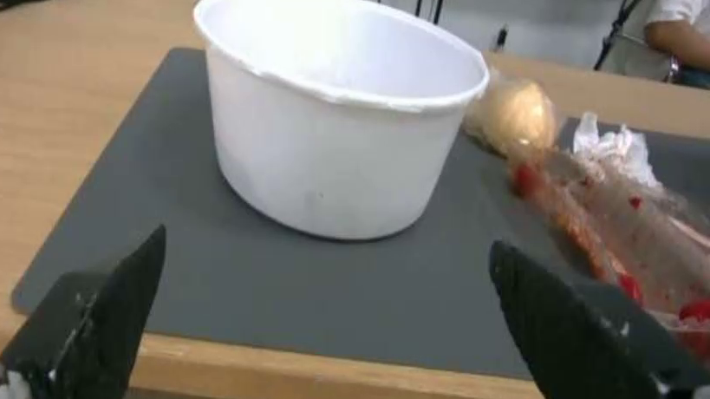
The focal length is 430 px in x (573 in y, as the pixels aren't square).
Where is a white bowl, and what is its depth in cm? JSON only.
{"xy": [333, 133], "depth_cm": 26.6}
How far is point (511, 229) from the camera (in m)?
0.356
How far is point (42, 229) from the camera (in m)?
0.284
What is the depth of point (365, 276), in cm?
29.2
